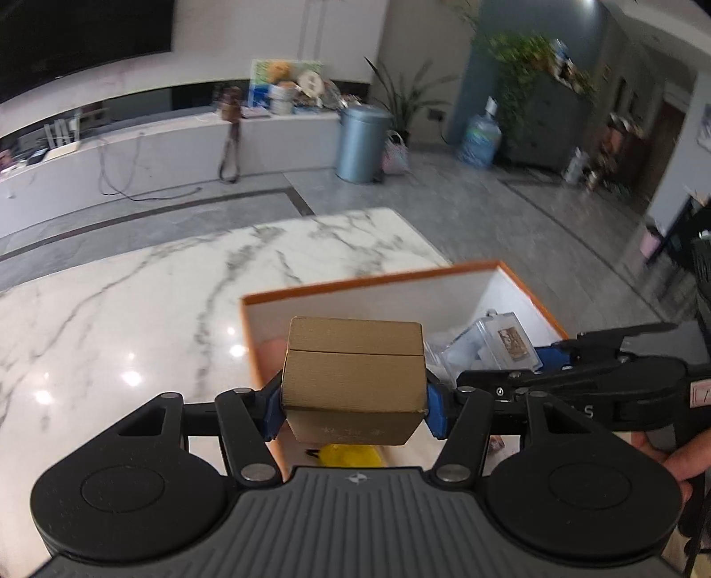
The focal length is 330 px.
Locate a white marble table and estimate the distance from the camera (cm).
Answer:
(111, 320), 34.8 cm

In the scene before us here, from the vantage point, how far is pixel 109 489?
0.140 ft

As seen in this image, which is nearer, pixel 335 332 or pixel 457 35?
pixel 335 332

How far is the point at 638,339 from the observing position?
14.2 centimetres

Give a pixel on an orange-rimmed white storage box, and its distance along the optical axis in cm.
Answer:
(373, 285), 31.2 cm

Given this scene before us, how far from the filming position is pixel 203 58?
1233 millimetres

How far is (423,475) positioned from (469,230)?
162.9 centimetres

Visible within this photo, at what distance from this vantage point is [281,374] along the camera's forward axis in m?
0.14

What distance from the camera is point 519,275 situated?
4.393ft

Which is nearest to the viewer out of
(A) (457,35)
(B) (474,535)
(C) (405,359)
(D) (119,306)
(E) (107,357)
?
(B) (474,535)

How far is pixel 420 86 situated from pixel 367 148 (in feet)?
2.24

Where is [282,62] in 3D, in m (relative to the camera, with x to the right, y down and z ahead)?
(-0.397, -1.248, 1.420)

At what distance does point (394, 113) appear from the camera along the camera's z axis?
1.83 metres

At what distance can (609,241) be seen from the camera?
198.8cm

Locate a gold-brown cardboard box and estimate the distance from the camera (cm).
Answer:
[353, 371], 12.8 cm

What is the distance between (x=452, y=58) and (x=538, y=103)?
866mm

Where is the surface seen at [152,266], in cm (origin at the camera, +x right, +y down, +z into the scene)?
(-30.9, -4.5, 43.3)

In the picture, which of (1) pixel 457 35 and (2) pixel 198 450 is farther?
(1) pixel 457 35

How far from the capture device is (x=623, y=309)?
1.34 metres

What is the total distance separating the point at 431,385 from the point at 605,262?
2240 mm
